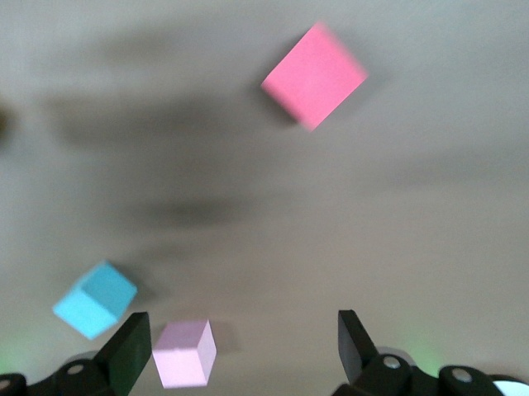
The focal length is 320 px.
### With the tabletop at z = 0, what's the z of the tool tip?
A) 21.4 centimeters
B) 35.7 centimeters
A

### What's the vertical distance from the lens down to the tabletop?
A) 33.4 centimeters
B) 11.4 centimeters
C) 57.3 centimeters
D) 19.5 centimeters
A

